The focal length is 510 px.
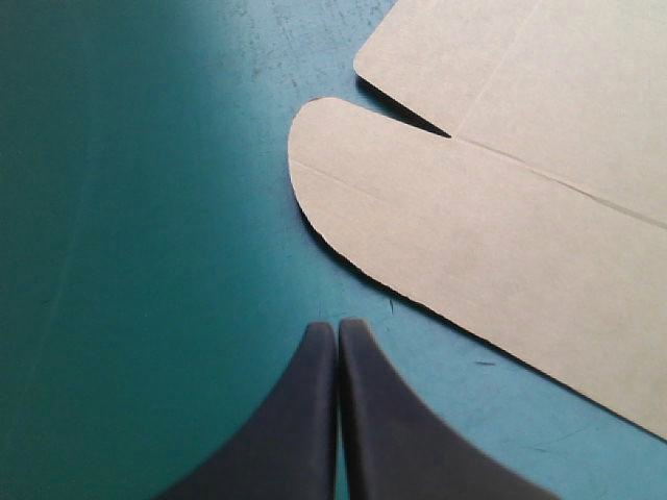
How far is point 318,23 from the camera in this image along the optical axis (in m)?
0.408

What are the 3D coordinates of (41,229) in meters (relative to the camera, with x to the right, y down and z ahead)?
(-0.178, 0.003, 0.322)

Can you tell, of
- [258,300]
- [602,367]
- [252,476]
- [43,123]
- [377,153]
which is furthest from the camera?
[43,123]

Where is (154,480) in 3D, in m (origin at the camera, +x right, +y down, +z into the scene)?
(-0.078, 0.115, 0.233)

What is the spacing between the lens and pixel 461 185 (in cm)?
30.2

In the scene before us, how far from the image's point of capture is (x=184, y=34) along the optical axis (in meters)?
0.420

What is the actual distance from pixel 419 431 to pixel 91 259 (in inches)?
10.92

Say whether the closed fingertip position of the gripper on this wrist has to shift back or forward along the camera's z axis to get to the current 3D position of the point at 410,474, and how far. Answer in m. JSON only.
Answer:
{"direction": "back", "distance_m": 0.058}

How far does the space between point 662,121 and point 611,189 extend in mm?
62

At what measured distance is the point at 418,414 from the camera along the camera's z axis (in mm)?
78

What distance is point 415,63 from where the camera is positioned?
0.366 meters

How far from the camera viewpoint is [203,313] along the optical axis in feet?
0.906

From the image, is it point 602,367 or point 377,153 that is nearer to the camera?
point 602,367

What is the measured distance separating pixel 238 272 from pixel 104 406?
0.092 m

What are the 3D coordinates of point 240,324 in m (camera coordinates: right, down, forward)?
(-0.046, 0.053, 0.270)

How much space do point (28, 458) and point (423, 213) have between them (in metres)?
0.233

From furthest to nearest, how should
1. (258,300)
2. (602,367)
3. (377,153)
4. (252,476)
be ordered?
(377,153) → (258,300) → (602,367) → (252,476)

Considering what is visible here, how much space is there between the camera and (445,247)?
280 millimetres

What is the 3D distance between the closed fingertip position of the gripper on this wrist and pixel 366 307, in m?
0.148

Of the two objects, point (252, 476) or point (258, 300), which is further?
point (258, 300)

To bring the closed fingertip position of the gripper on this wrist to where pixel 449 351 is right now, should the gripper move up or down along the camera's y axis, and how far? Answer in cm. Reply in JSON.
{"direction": "down", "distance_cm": 3.0}

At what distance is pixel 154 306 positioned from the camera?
0.282 m

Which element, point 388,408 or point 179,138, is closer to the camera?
point 388,408

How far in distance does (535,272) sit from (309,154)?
15.2cm

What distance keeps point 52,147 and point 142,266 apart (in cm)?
13.2

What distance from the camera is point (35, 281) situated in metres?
0.301

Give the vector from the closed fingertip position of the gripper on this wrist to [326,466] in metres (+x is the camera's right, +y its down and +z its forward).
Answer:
(-0.002, -0.001, -0.054)
